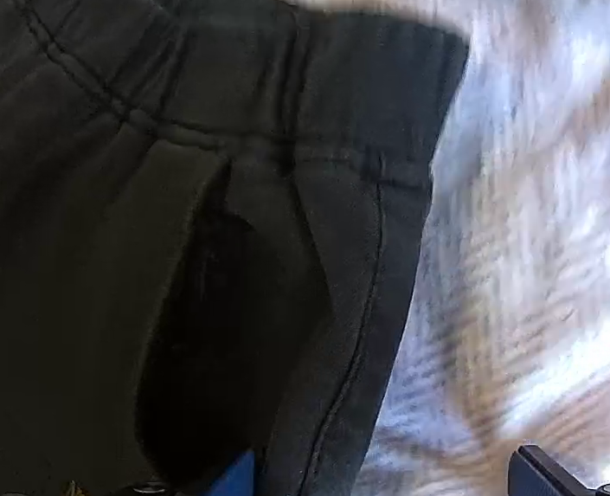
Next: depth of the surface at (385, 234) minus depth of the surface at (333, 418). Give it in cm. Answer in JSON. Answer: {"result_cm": 2}
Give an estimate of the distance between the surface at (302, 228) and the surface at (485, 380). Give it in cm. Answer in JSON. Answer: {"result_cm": 6}
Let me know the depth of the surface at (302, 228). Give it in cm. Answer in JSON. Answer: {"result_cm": 17}
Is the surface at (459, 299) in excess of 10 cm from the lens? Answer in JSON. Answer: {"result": true}
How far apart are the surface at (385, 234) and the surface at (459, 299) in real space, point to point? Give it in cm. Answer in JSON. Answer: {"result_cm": 3}
